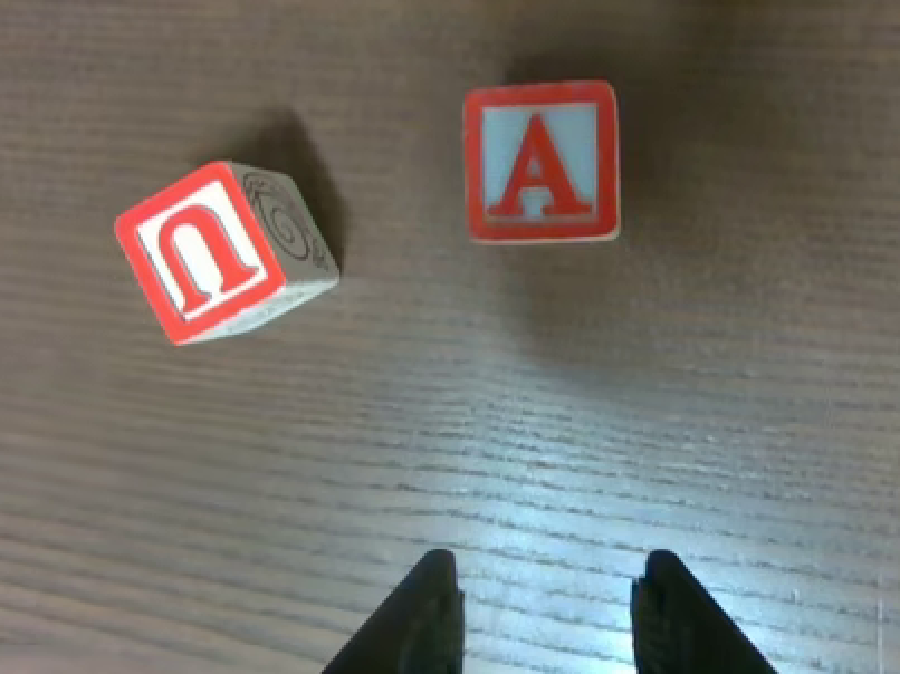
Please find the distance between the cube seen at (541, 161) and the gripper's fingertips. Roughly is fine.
3 in
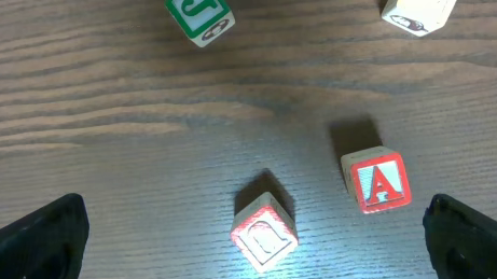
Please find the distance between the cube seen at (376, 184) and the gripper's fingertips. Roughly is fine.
5 in
